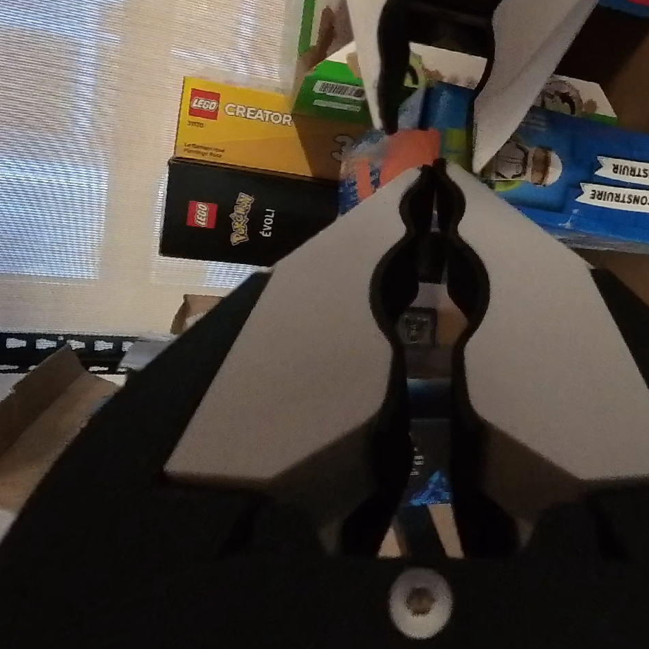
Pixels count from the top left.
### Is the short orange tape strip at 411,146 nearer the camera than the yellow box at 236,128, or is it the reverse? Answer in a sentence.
Between the short orange tape strip at 411,146 and the yellow box at 236,128, the one more in the foreground is the short orange tape strip.

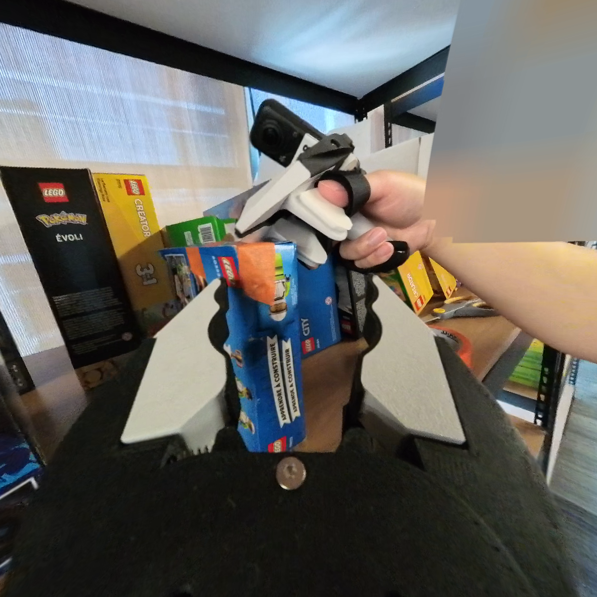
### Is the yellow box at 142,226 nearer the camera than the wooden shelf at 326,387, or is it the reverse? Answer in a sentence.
Between the yellow box at 142,226 and the wooden shelf at 326,387, the one more in the foreground is the wooden shelf.

